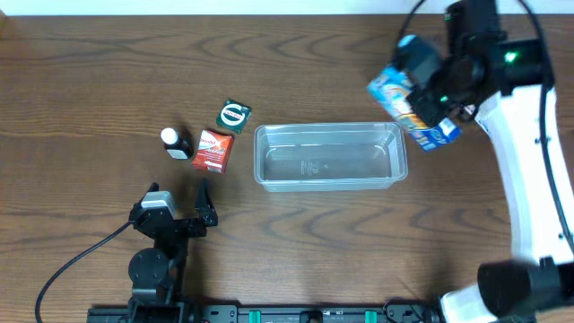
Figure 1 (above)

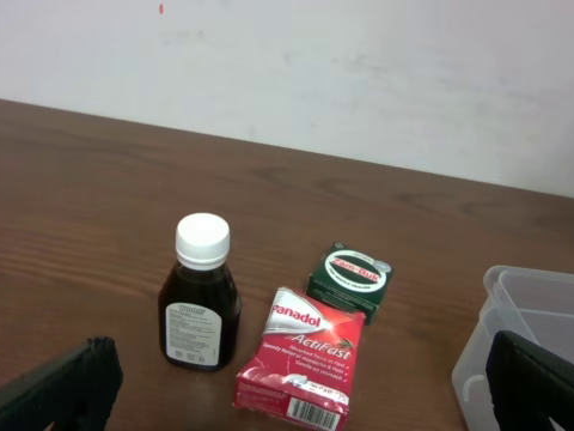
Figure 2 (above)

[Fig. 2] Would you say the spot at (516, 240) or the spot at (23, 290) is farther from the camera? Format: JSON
{"estimate": "spot at (516, 240)"}
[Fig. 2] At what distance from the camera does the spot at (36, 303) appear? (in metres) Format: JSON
{"estimate_m": 0.295}
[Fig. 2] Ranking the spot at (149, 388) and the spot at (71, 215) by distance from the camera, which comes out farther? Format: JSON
{"estimate": "spot at (71, 215)"}
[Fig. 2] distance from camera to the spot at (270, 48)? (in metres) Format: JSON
{"estimate_m": 0.538}
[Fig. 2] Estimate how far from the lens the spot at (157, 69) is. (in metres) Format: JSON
{"estimate_m": 0.565}
